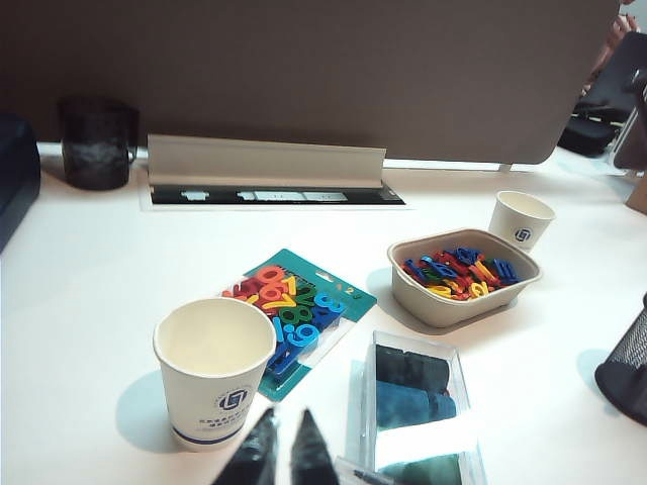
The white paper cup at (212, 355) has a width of 6.4 centimetres.
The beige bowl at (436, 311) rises 4.3 centimetres from the tabletop.
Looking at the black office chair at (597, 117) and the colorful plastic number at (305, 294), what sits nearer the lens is the colorful plastic number.
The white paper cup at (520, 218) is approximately 6.6 centimetres in width.
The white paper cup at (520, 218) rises 8.6 centimetres from the tabletop.
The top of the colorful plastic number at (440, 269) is 3.5 centimetres above the tabletop.
